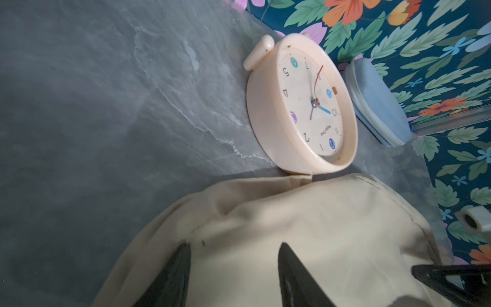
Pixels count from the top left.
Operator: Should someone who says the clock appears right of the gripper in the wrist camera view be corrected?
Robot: no
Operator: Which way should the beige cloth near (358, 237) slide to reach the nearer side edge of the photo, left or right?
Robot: right
